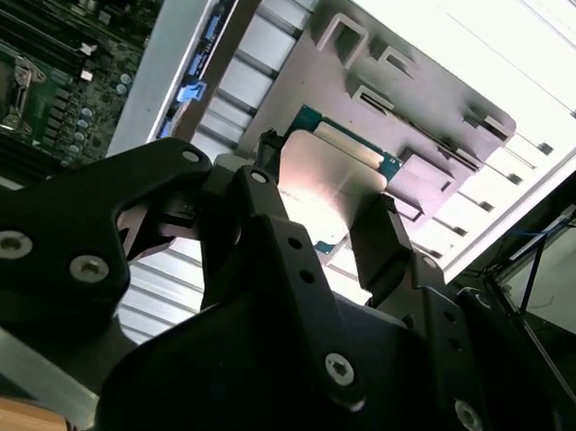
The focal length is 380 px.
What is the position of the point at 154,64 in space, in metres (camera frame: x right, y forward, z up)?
(-0.061, 0.172, 0.069)

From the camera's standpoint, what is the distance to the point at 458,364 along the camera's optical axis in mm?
80

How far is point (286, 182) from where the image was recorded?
0.146 meters

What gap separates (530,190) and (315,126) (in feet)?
1.159

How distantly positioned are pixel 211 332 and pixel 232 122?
1.033 ft

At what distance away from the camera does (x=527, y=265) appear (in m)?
1.381

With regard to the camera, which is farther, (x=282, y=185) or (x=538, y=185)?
(x=538, y=185)

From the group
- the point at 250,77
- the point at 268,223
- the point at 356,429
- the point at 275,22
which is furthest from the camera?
the point at 250,77

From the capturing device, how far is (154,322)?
1.693 feet

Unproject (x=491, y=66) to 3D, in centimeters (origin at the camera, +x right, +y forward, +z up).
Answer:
(17.8, 33.1, 13.1)

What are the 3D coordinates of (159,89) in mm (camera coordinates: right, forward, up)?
(-60, 178, 59)

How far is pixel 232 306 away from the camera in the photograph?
0.248ft

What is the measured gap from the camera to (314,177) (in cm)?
14.7

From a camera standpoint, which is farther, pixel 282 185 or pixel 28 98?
pixel 28 98

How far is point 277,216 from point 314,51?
266 millimetres

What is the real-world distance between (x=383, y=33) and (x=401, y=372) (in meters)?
0.303

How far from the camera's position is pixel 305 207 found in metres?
0.152

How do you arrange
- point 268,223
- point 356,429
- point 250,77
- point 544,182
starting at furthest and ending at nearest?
point 544,182
point 250,77
point 268,223
point 356,429

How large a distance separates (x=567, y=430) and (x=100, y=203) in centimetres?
10.9

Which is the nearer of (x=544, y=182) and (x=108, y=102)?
(x=108, y=102)

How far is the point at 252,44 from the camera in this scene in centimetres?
32.2

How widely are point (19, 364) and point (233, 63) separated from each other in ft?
1.023

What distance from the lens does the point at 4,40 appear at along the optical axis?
303 millimetres
